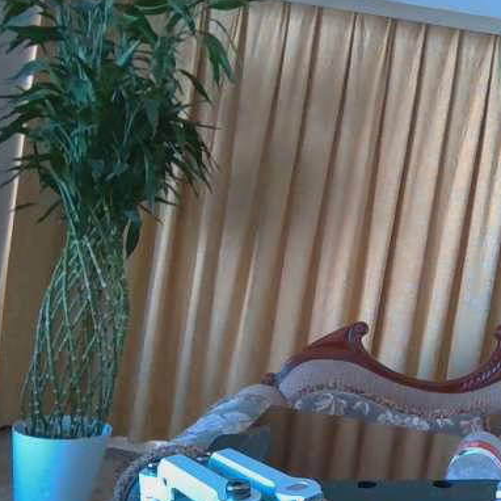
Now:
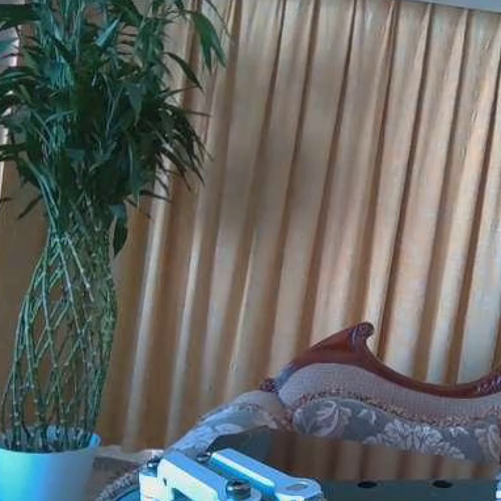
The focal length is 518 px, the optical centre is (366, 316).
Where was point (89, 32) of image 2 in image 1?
[108, 49]
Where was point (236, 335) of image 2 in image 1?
[238, 333]
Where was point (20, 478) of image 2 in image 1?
[39, 462]
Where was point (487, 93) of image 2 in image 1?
[477, 109]
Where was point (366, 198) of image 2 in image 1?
[362, 206]
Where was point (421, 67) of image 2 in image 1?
[416, 83]
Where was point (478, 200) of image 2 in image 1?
[467, 208]
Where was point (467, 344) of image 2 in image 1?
[456, 343]
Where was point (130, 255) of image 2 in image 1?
[141, 256]
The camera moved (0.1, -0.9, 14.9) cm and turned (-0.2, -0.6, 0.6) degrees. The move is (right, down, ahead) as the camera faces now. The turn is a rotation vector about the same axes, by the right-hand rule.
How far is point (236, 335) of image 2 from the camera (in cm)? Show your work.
Match in image 1: (238, 333)
Lens distortion: small
Corrected for the turn = (238, 333) rotated by (0.2, 0.6, -0.6) degrees = (244, 332)
Parallax in x = 244 - 236 = 8 px, too small to triangulate
Depth by eye ≈ 248.4 cm
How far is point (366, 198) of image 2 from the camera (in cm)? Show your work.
Match in image 1: (362, 206)
Lens distortion: small
Corrected for the turn = (362, 206) rotated by (0.2, 0.6, -0.6) degrees = (366, 204)
Parallax in y = 204 - 198 = 6 px, too small to triangulate
Depth by eye ≈ 241.0 cm
